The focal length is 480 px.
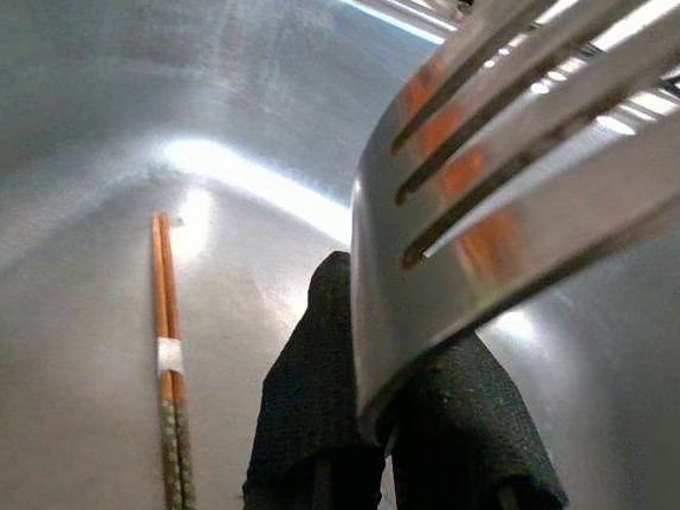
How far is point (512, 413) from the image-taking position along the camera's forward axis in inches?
2.50

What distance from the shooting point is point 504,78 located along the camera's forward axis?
0.071 m

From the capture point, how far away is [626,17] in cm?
6.1

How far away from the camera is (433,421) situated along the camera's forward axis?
0.206 feet

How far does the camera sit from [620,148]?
2.12 inches

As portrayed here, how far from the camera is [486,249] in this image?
6.0 cm

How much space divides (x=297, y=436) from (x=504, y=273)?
33 mm

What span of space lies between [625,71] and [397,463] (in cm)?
6.0

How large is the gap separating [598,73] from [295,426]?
2.32 inches

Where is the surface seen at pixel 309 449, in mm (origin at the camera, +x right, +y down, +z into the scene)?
(-4, 23, 58)

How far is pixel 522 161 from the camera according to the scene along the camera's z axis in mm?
66

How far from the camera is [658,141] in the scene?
0.051 meters

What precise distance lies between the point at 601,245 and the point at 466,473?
3.2cm

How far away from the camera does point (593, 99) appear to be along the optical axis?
0.059m

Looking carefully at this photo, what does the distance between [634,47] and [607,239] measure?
0.024 meters

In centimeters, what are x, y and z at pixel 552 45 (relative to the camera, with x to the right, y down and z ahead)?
(3.1, -3.1, 6.7)

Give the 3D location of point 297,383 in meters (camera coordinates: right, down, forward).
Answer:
(-0.006, 0.017, 0.064)
